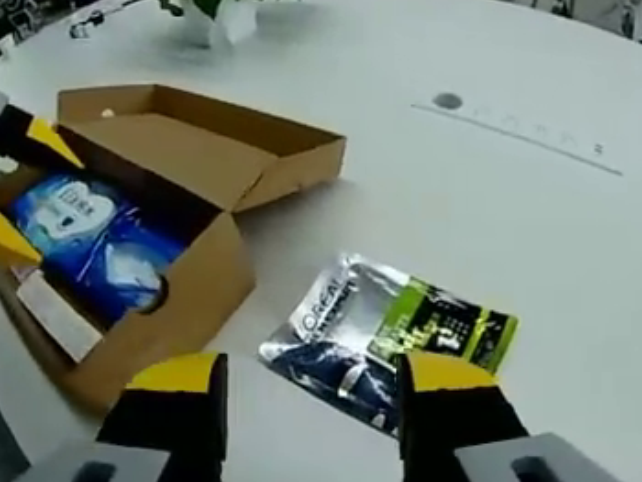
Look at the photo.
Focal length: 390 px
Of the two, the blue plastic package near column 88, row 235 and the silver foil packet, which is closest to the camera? silver foil packet
